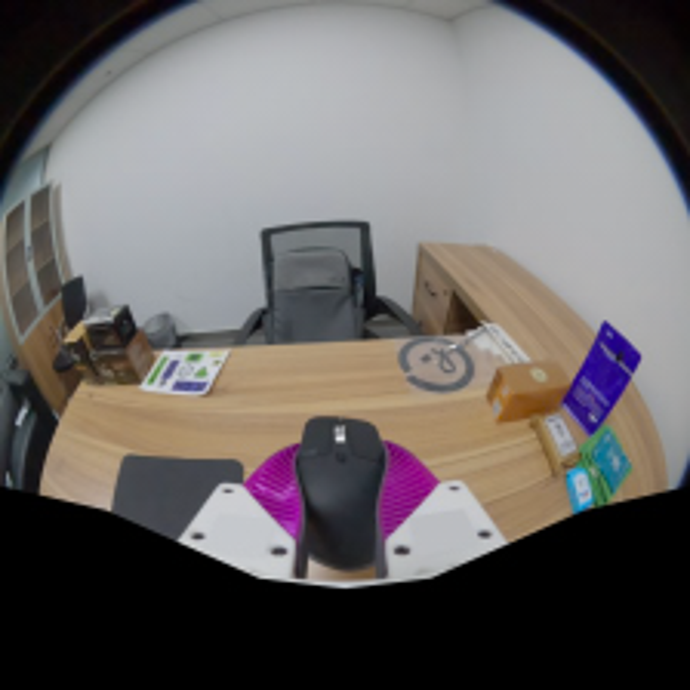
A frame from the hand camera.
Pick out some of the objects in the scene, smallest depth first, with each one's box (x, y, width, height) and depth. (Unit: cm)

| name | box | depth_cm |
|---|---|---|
| black mouse pad | [111, 456, 132, 83] | 29.0 |
| brown cardboard box | [487, 360, 83, 62] | 35.8 |
| brown cardboard box | [92, 330, 62, 55] | 44.2 |
| white printed paper | [139, 351, 92, 43] | 52.1 |
| white printed paper | [484, 320, 46, 43] | 54.2 |
| black office chair | [234, 222, 188, 123] | 90.5 |
| wooden cabinet | [413, 243, 71, 93] | 104.5 |

